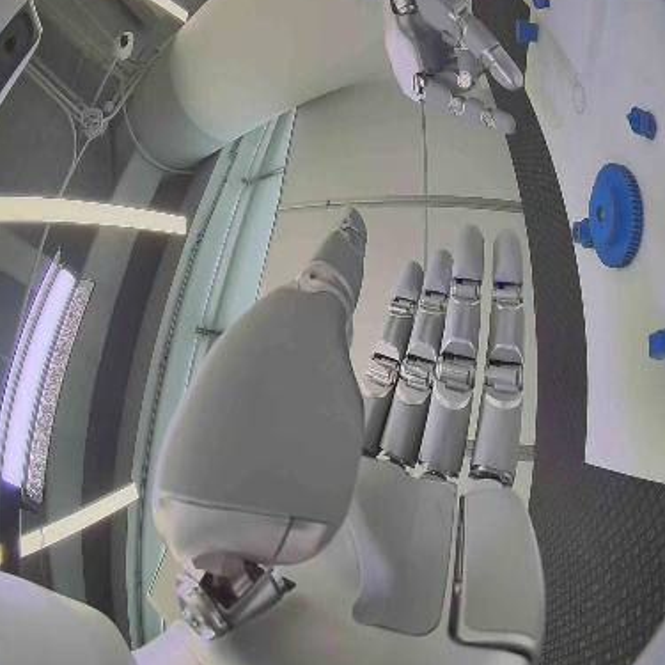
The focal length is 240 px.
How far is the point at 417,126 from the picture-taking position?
1.242m

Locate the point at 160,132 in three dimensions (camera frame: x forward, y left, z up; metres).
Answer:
(1.403, 1.405, 1.289)

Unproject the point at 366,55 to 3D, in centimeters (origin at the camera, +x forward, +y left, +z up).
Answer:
(109.4, -21.2, 135.1)

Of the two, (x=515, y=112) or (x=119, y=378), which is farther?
(x=119, y=378)

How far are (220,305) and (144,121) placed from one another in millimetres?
1423

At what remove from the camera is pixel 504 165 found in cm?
100.5

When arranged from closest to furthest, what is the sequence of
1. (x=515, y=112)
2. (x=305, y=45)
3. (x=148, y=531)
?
(x=515, y=112)
(x=305, y=45)
(x=148, y=531)

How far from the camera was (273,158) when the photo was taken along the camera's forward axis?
1.793 m

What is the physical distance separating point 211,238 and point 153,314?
66.4 centimetres

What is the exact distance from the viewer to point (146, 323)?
1.561m

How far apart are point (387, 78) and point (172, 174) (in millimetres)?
2041

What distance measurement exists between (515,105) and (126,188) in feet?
8.245

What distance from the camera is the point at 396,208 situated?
1201 millimetres

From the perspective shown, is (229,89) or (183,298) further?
(183,298)

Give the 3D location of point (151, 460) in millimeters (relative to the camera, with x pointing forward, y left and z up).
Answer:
(1446, 1363, -794)

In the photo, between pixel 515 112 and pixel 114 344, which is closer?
pixel 515 112

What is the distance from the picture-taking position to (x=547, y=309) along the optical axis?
0.254m

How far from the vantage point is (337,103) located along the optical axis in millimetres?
1539

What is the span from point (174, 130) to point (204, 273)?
1003mm

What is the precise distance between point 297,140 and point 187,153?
3.216 ft

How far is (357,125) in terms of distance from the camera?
1418 millimetres

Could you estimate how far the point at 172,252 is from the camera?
1585 millimetres

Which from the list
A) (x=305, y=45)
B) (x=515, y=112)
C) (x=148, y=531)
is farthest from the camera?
(x=148, y=531)
